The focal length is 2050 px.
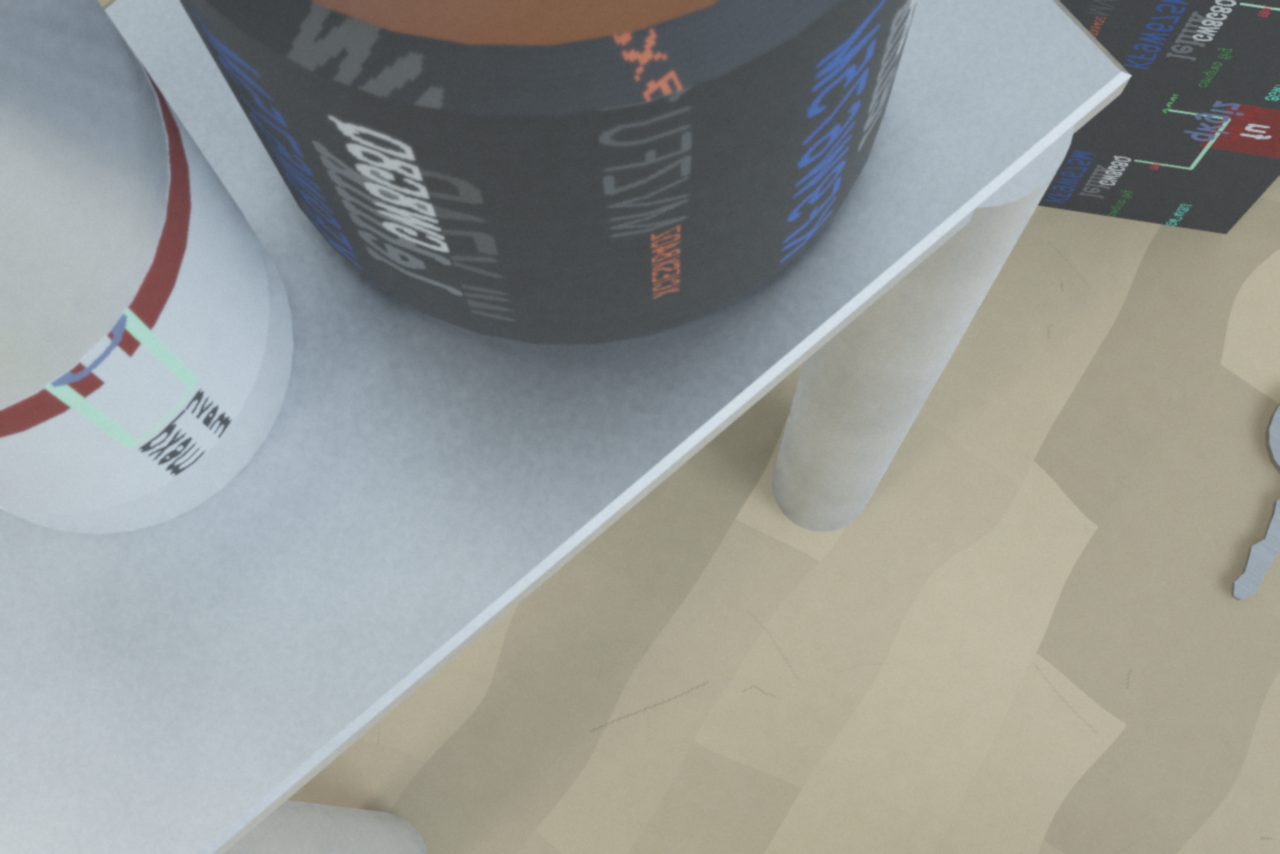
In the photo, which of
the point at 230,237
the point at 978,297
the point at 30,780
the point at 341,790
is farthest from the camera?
the point at 341,790

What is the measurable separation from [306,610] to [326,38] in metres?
0.091

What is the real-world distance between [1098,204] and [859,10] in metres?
0.345

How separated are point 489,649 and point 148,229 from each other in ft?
1.050

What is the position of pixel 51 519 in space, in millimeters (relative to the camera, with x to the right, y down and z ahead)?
(-65, 10, 226)

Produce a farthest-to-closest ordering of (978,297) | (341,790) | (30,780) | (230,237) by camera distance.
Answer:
1. (341,790)
2. (978,297)
3. (30,780)
4. (230,237)

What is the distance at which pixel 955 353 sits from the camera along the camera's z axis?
501 millimetres

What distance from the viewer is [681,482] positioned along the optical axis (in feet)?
1.627

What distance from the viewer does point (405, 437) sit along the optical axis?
23.8 centimetres

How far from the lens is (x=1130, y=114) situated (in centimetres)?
44.1

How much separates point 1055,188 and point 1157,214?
2.7 centimetres

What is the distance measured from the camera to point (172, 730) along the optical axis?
0.231 m

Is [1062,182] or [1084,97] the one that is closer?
[1084,97]

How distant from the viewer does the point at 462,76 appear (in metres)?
0.159

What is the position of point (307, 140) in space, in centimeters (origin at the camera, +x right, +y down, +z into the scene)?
(-3.0, -2.6, 18.5)

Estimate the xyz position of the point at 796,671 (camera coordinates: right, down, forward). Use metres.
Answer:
(0.037, 0.058, 0.486)

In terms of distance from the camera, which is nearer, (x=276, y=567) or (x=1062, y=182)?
(x=276, y=567)

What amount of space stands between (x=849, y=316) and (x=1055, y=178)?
0.260 meters

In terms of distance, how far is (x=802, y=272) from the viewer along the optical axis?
0.241 metres

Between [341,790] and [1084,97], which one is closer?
[1084,97]

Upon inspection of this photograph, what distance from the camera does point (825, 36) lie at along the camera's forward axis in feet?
0.549

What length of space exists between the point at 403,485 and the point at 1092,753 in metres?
0.288

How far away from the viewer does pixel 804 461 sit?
424mm
